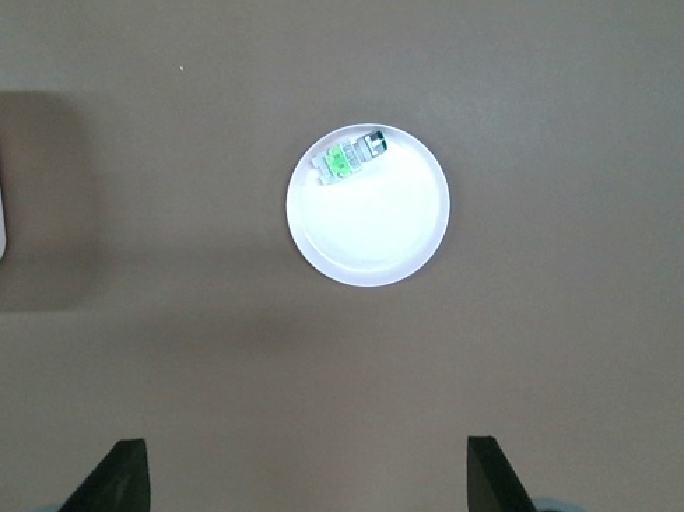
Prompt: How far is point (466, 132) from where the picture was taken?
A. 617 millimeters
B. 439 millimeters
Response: A

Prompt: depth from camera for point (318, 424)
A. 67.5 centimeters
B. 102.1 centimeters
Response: A

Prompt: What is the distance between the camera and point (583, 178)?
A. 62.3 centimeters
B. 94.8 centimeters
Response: A

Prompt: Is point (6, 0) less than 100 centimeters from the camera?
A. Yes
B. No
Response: A

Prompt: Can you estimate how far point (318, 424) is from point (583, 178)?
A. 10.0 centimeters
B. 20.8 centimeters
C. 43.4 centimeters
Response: C

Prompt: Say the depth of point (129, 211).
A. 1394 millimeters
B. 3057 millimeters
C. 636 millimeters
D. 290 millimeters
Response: C

